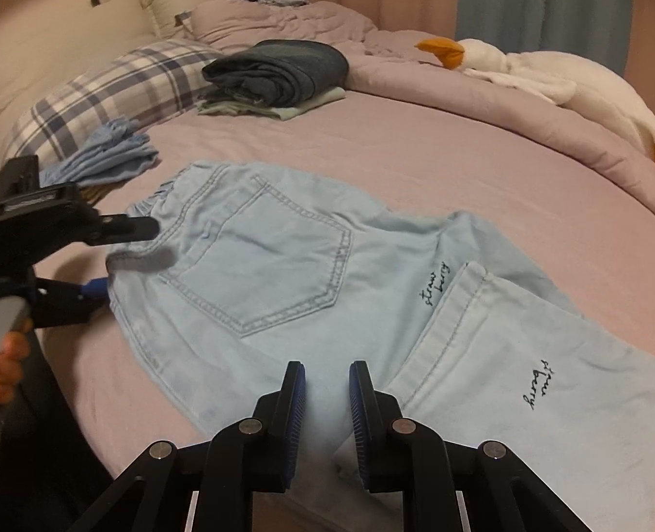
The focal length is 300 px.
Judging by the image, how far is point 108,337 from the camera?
160 mm

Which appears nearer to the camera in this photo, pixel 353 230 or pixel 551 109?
pixel 353 230

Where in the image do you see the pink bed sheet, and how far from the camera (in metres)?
(475, 165), 0.338 metres

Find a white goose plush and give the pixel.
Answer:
(548, 78)

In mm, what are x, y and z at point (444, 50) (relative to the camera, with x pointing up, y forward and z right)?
(544, 557, 286)

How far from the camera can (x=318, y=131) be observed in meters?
0.399

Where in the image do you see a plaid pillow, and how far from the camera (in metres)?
(108, 92), 0.405 metres

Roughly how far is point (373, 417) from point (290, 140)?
1.206 ft

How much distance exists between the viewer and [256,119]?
45.4cm

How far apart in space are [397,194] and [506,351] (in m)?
0.196

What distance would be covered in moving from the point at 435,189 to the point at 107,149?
45.6cm

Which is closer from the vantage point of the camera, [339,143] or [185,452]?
[185,452]

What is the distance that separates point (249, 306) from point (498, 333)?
13.7cm

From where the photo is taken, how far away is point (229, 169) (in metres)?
0.238

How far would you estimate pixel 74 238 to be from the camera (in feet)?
0.498

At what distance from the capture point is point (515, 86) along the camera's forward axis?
17.61 inches

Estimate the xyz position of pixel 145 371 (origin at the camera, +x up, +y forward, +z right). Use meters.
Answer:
(-0.059, 0.141, -0.105)

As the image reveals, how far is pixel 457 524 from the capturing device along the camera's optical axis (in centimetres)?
3.8

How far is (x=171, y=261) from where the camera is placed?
19.0 centimetres

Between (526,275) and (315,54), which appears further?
(315,54)

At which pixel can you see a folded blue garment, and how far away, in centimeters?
(103, 155), 32.1 centimeters
